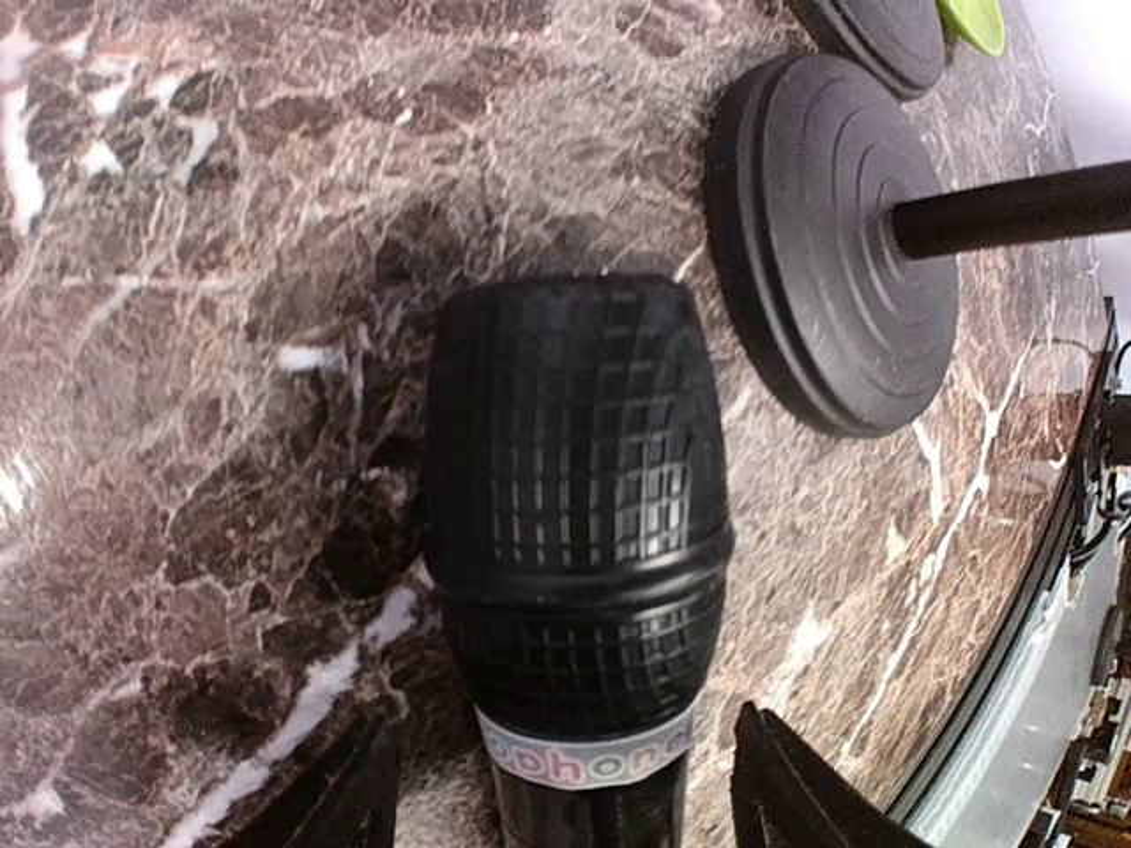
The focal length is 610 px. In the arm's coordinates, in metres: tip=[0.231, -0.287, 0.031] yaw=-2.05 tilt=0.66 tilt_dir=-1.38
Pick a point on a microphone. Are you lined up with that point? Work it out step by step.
Microphone: at (578, 546)
Where the gripper would land if lowered vertically: (565, 747)
Offset right in the image ≈ -0.008 m, after correcting for the viewing angle (in raw pixels, the point is right of the landing spot)
Offset up in the image ≈ 0.040 m
Image right, in the arm's axes = (cos(yaw), sin(yaw)) = (cos(-2.05), sin(-2.05)) = (-0.461, -0.887)
Image up, in the arm's axes = (-sin(yaw), cos(yaw)) = (0.887, -0.461)
Move = offset right × image right + offset up × image up = -0.008 × (-0.461, -0.887) + 0.040 × (0.887, -0.461) = (0.039, -0.011) m
Goal = tip + move = (0.231, -0.287) + (0.039, -0.011) = (0.270, -0.298) m
Length of the move = √(0.039² + (-0.011)²) = 0.041 m
Lined up (within 0.02 m)? 0.041 ≥ 0.02, so no
